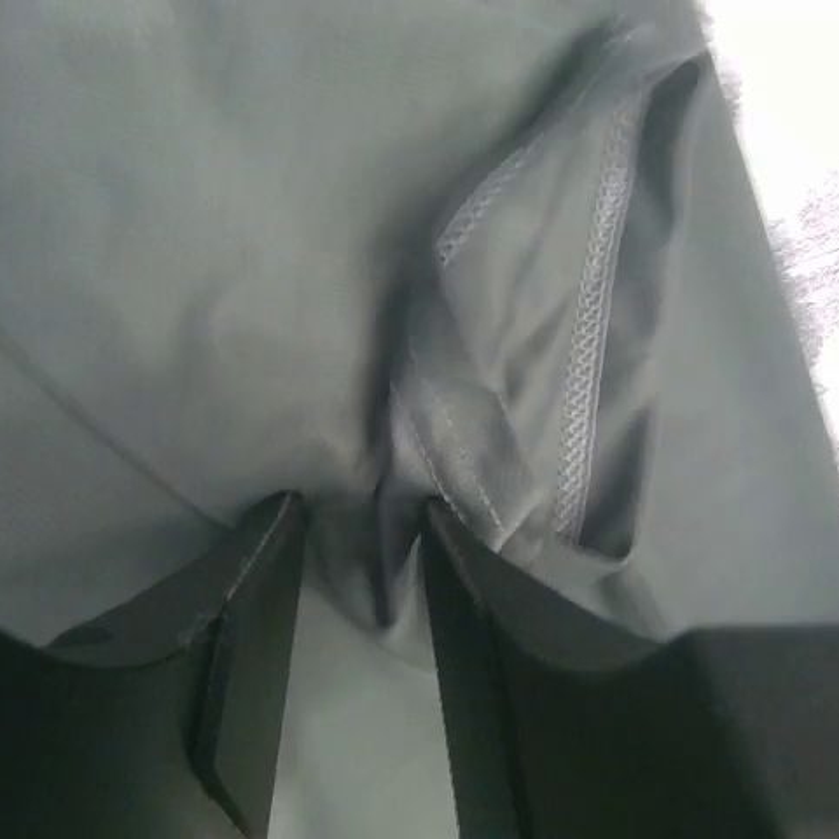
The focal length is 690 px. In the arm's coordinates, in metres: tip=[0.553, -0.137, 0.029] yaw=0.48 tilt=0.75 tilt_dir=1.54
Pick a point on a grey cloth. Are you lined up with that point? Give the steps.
Grey cloth: pixel (168, 263)
Going straight down, the gripper lands at: (355, 508)
Error right in the image: about -0.036 m
Error up in the image: about 0.052 m
Image right, in the arm's axes = (cos(yaw), sin(yaw)) = (cos(0.48), sin(0.48)) = (0.887, 0.462)
Image up, in the arm's axes = (-sin(yaw), cos(yaw)) = (-0.462, 0.887)
Move = error right * image right + error up * image up = -0.036 * (0.887, 0.462) + 0.052 * (-0.462, 0.887) = (-0.056, 0.029) m
New position = tip + move = (0.553, -0.137) + (-0.056, 0.029) = (0.497, -0.108) m
Length of the move = sqrt((-0.056)^2 + 0.029^2) = 0.063 m
Lined up (within 0.02 m)? 0.063 >= 0.02, so no
